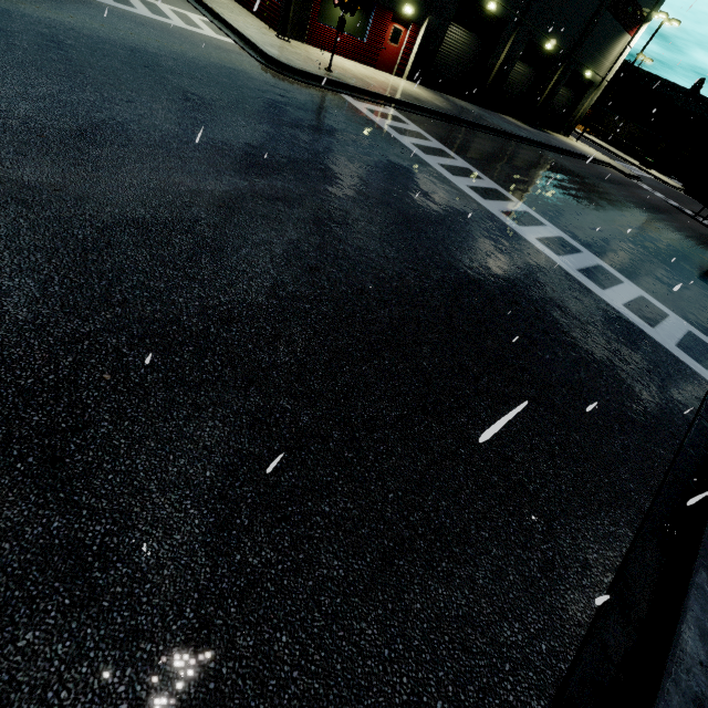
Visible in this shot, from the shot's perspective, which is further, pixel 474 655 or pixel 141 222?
pixel 141 222

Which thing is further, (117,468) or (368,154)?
(368,154)

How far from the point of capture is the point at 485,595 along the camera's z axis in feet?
9.40

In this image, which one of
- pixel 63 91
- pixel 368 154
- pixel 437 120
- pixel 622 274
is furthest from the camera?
pixel 437 120

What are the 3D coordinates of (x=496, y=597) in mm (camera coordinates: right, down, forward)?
(1158, 1988, 2885)

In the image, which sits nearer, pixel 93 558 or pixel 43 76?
pixel 93 558

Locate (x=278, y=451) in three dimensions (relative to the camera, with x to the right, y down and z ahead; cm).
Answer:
(-66, 85, 306)

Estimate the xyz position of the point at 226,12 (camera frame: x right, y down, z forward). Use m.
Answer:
(-5.37, -14.35, 14.88)

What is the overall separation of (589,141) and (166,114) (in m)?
62.3

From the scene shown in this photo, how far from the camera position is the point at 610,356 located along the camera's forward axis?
6.57 metres

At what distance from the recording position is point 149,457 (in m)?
2.67

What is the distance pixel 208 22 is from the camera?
13.6 metres

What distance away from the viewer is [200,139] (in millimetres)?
6590

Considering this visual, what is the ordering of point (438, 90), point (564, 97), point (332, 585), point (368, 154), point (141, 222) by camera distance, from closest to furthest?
1. point (332, 585)
2. point (141, 222)
3. point (368, 154)
4. point (438, 90)
5. point (564, 97)

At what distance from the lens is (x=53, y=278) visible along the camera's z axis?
3.43 metres

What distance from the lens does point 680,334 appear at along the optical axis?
28.9 ft

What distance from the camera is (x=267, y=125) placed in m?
8.34

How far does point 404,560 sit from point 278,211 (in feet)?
17.2

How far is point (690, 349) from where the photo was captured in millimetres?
8367

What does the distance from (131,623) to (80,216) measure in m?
4.24

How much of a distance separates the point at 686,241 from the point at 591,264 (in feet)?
49.5

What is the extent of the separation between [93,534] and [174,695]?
3.39 feet

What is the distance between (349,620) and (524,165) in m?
20.4
